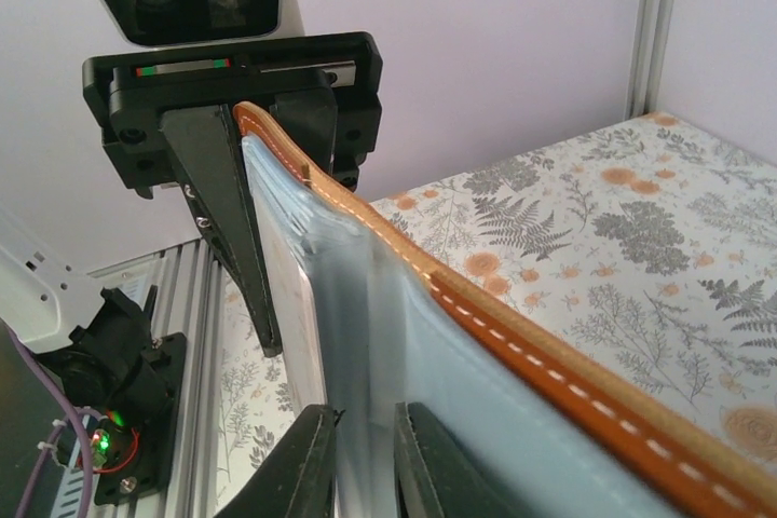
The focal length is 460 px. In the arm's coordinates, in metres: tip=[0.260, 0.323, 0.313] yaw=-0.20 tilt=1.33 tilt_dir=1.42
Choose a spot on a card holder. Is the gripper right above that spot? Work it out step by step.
Card holder: pixel (584, 452)
Where the gripper would land: (372, 428)
Error right in the image ≈ 0.033 m
Error up in the image ≈ -0.022 m
Image right, in the arm's axes = (cos(yaw), sin(yaw)) = (cos(-0.20), sin(-0.20)) = (0.980, -0.199)
Image up, in the arm's axes = (-sin(yaw), cos(yaw)) = (0.199, 0.980)
Move = error right × image right + error up × image up = 0.033 × (0.980, -0.199) + (-0.022) × (0.199, 0.980) = (0.028, -0.028) m
New position = tip + move = (0.260, 0.323) + (0.028, -0.028) = (0.288, 0.295) m
Distance to move = √(0.028² + (-0.028)²) = 0.040 m
Lined up (within 0.02 m)? 0.040 ≥ 0.02, so no
